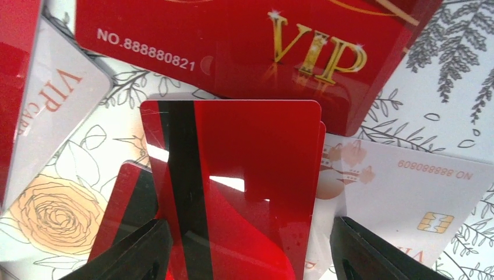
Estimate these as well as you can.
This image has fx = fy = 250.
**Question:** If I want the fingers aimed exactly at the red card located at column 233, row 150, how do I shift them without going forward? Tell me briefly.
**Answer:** Move 0.6 cm left and 3.6 cm up.

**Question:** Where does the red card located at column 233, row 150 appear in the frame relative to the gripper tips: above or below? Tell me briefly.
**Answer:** The red card located at column 233, row 150 appears above the gripper tips in the frame.

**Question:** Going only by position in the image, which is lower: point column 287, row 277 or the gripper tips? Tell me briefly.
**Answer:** In the image, point column 287, row 277 appears lower than the gripper tips.

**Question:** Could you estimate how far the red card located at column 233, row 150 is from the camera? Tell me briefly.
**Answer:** The red card located at column 233, row 150 sits about 7.7 cm away.

